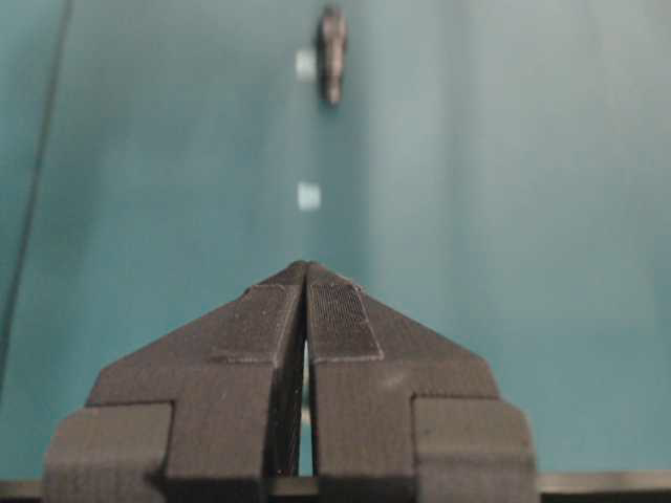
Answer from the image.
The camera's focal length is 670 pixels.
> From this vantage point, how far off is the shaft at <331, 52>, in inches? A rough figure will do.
15
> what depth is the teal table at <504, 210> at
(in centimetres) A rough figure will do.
35
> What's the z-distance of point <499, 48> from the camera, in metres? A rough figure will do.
0.39
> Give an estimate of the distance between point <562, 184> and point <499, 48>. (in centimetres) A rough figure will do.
9
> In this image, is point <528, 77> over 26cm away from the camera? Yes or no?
Yes.
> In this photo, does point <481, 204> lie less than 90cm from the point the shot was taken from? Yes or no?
Yes.
